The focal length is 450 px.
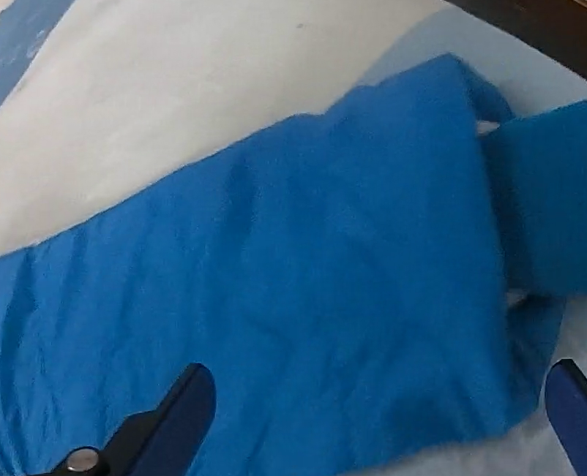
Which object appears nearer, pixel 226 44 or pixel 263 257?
pixel 263 257

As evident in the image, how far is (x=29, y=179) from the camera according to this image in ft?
0.94

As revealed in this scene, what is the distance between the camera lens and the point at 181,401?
0.335 ft

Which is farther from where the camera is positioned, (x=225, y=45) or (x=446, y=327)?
(x=225, y=45)

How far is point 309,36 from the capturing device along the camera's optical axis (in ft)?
0.58

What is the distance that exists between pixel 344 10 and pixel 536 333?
0.482 ft

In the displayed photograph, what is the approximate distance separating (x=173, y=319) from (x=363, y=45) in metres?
0.13

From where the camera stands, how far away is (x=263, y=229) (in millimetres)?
159

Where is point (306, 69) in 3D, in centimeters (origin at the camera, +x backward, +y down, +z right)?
(-17.5, -6.9, 0.3)

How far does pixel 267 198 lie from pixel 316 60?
62 millimetres

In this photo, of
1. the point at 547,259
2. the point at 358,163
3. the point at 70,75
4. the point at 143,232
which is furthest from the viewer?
the point at 70,75

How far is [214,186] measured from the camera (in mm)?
169

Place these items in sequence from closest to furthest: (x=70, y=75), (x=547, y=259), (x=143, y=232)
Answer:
1. (x=547, y=259)
2. (x=143, y=232)
3. (x=70, y=75)

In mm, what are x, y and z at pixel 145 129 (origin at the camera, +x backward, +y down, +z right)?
(-219, -55, -78)

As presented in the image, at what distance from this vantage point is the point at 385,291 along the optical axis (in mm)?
134

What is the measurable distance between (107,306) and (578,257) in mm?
187

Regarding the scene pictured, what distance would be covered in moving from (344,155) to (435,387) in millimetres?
78

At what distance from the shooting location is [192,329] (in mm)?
169

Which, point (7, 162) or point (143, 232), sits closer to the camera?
point (143, 232)

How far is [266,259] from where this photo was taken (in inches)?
6.16

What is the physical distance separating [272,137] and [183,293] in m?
0.07

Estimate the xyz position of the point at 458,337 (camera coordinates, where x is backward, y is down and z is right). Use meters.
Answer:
(-0.117, 0.028, 0.045)

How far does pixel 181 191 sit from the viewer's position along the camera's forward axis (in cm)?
17.8
